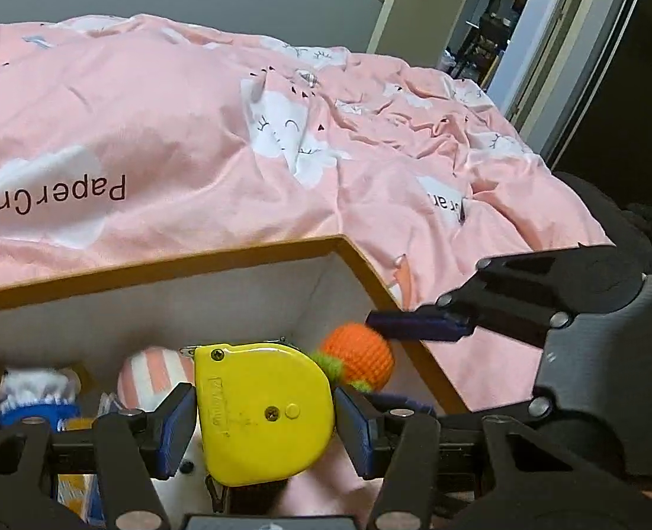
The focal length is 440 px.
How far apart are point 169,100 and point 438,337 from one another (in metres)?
0.348

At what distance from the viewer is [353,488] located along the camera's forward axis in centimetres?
21.8

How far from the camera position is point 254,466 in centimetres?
13.5

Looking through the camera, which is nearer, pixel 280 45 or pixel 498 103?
pixel 280 45

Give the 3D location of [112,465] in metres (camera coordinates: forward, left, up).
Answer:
(0.071, 0.040, -0.038)

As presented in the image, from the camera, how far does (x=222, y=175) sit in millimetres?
420

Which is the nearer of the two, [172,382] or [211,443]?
[211,443]

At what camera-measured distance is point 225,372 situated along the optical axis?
0.144 m

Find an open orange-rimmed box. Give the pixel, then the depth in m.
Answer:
(90, 278), 0.188 m

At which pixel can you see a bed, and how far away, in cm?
(162,129), 38.2 cm

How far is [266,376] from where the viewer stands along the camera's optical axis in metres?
0.145

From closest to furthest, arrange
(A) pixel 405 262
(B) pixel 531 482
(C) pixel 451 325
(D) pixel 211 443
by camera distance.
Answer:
(B) pixel 531 482 < (D) pixel 211 443 < (C) pixel 451 325 < (A) pixel 405 262

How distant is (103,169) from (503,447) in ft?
1.240

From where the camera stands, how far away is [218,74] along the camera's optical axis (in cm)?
47.6

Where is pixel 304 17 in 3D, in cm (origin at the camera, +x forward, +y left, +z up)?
(188.2, 6.9, 118.5)

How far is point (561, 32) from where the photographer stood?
8.662 ft

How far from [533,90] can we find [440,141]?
112.04 inches

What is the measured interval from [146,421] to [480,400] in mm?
235

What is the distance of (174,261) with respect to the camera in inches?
8.36
